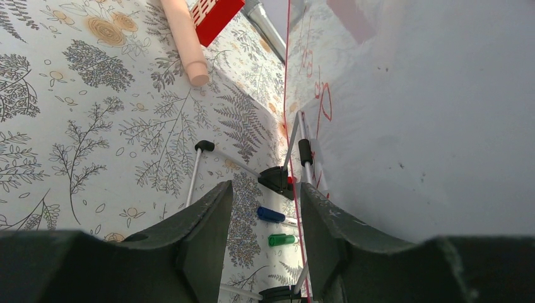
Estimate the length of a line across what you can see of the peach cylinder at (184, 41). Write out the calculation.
Physical span ~ 3.1 cm
Opposite edges: (176, 44), (197, 37)
Apparent span = sqrt((197 - 176)**2 + (44 - 37)**2) = 22 px
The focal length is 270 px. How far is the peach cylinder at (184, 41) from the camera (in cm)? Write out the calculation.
Distance = focal length * physical span / apparent span = 270 * 3.1 / 22 = 38.0 cm
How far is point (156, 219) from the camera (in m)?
0.230
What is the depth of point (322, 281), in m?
0.078
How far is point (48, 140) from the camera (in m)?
0.199
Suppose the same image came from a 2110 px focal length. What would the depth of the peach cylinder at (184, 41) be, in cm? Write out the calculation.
Distance = focal length * physical span / apparent span = 2110 * 3.1 / 22 = 297.3 cm
